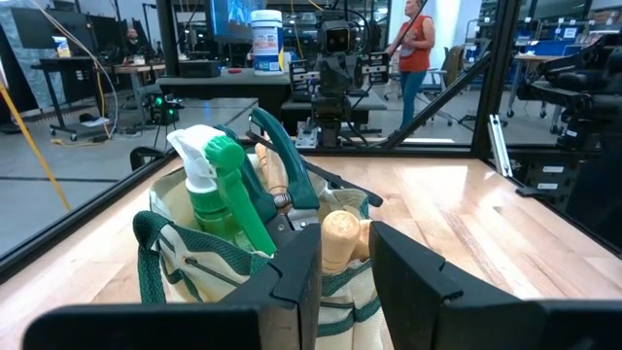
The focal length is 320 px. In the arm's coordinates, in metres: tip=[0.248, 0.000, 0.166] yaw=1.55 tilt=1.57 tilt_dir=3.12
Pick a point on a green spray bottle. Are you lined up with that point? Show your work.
Green spray bottle: at (219, 185)
Spot straight below the gripper: below the picture
Gap right in the picture ~ -0.063 m
Gap up in the picture ~ 0.068 m
Picture right, in the arm's axes = (cos(yaw), sin(yaw)) = (cos(1.55), sin(1.55)) = (0.021, 1.000)
Picture up, in the arm's axes = (-sin(yaw), cos(yaw)) = (-1.000, 0.021)
Move = gap right * picture right + gap up * picture up = -0.063 * (0.021, 1.000) + 0.068 * (-1.000, 0.021) = (-0.069, -0.062) m
New position = tip + move = (0.248, 0.000) + (-0.069, -0.062) = (0.179, -0.062) m
Length of the move = sqrt((-0.069)**2 + (-0.062)**2) = 0.093 m
Lined up (within 0.02 m)? 0.093 >= 0.02, so no
